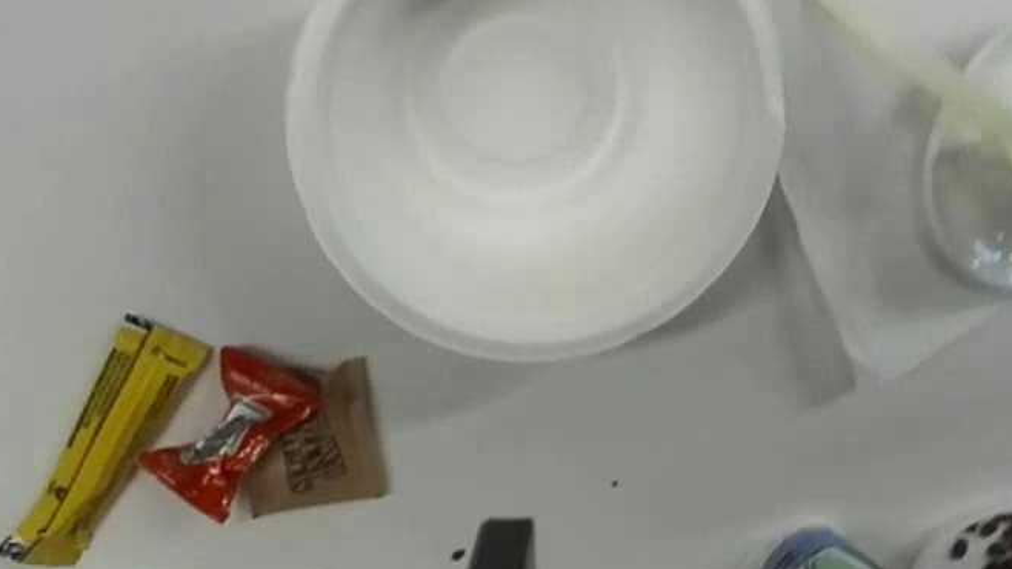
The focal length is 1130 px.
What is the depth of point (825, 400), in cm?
49.9
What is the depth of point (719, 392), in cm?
48.1
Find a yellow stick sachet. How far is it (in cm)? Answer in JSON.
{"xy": [108, 443], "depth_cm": 40.4}
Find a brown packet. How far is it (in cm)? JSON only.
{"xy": [326, 443], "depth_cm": 43.3}
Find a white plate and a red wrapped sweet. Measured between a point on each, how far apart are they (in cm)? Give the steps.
White plate: pixel (532, 113), depth ≈ 39.6 cm
Red wrapped sweet: pixel (237, 434), depth ≈ 41.5 cm
Offset across the image ≈ 15.8 cm
Depth offset = 41.5 - 39.6 = 1.9 cm
Total distance = √(offset across the image² + depth offset²) = √(15.8² + 1.9²) = 15.9 cm
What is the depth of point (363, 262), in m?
0.355
